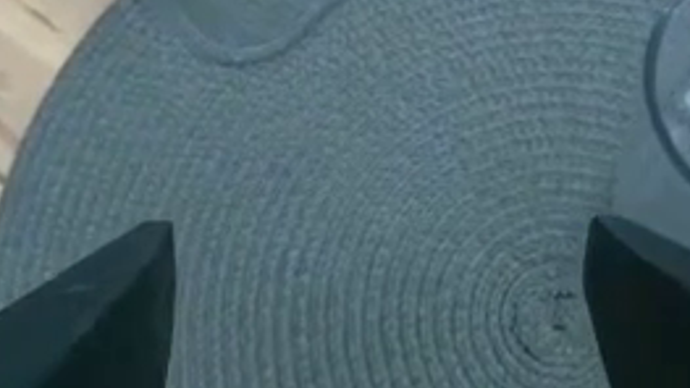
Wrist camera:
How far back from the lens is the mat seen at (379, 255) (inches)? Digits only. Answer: 10.8
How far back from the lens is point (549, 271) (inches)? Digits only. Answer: 10.5
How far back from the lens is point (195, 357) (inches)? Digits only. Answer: 10.7
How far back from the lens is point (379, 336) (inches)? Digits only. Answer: 10.6
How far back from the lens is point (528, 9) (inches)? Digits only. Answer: 11.4
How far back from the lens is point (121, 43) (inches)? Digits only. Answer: 11.9
